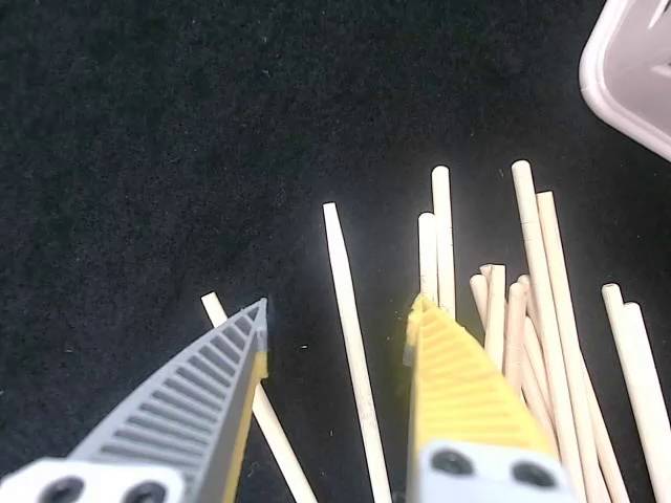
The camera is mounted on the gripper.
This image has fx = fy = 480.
Q: I want the one farther from the camera, the surface at (499, 89) or the surface at (158, 444).
A: The surface at (499, 89) is the farther one.
Q: depth of the surface at (556, 26)
(Unit: cm)
A: The surface at (556, 26) sits about 16.8 cm away.
Q: If you stretched a string from the surface at (386, 452) straight to the surface at (436, 155), how long would it be (cm)?
A: I get 10.1 cm.
Q: What is the distance between the camera and the surface at (151, 303) (cm)?
A: 15.1 cm.
Q: I want to know how far the surface at (386, 452) is from the camera. (Unit: cm)
A: That's 16.0 cm.
